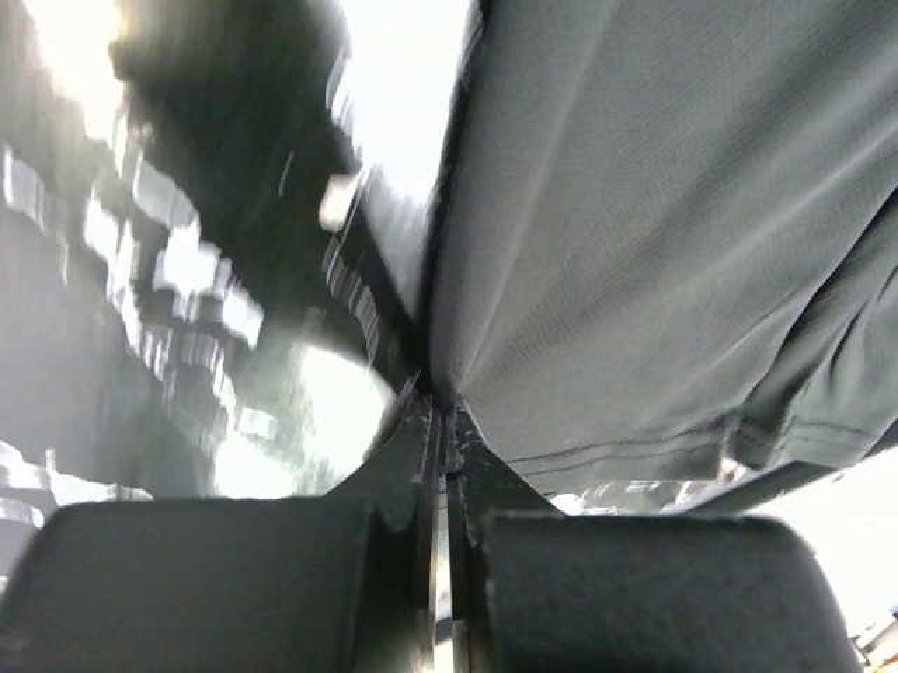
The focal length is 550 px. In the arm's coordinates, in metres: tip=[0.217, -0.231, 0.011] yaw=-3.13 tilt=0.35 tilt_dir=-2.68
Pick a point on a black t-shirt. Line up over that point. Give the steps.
Black t-shirt: at (660, 225)
Spot straight below the gripper: (437, 397)
Error right in the picture ~ 0.061 m
Error up in the picture ~ 0.043 m
Picture right, in the arm's axes = (cos(yaw), sin(yaw)) = (cos(-3.13), sin(-3.13)) = (-1.000, -0.012)
Picture up, in the arm's axes = (-sin(yaw), cos(yaw)) = (0.012, -1.000)
Move = error right * picture right + error up * picture up = 0.061 * (-1.000, -0.012) + 0.043 * (0.012, -1.000) = (-0.060, -0.044) m
New position = tip + move = (0.217, -0.231) + (-0.060, -0.044) = (0.157, -0.275) m
Length of the move = sqrt((-0.060)**2 + (-0.044)**2) = 0.074 m
Lined up before moving (within 0.02 m)? 0.074 >= 0.02, so no
